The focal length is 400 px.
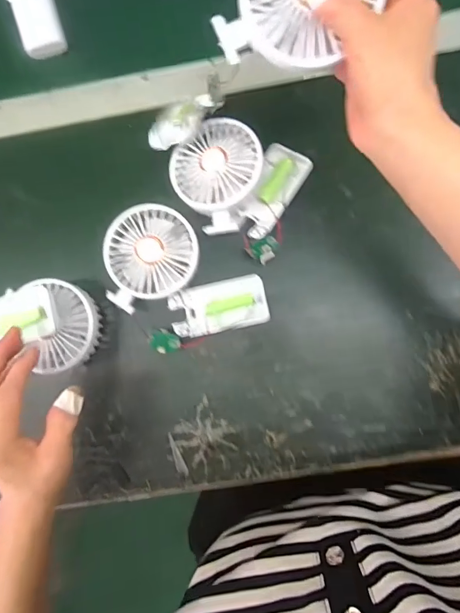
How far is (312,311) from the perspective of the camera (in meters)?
0.401

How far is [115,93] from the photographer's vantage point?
0.442 metres

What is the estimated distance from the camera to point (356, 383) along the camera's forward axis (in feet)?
1.297

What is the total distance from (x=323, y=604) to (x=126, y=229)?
12.65 inches

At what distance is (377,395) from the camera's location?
0.394 metres

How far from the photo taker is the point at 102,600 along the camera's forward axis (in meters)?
0.528

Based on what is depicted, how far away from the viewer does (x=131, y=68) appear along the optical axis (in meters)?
0.584

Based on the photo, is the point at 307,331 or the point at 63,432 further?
the point at 307,331

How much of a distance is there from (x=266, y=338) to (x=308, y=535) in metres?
0.178

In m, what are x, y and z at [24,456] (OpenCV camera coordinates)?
(-0.148, 0.109, 0.285)

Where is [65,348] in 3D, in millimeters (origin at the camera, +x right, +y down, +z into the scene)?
(-154, 39, 369)

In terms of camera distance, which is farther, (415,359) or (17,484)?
(415,359)

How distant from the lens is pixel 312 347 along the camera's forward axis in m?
0.400

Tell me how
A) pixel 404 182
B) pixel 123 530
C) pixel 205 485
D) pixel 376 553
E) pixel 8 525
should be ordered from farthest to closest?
pixel 123 530 → pixel 205 485 → pixel 8 525 → pixel 404 182 → pixel 376 553

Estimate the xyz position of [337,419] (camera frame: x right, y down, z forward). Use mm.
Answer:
(105, 111, 395)

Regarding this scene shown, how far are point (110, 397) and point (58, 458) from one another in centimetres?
11.5

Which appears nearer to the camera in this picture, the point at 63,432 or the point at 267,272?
the point at 63,432

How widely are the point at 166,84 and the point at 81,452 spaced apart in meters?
0.404

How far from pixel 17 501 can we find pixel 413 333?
1.221ft

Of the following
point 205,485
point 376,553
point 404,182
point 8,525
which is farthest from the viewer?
point 205,485

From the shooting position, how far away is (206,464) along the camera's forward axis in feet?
1.297

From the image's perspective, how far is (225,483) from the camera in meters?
0.395

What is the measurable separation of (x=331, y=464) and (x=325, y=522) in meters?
0.116
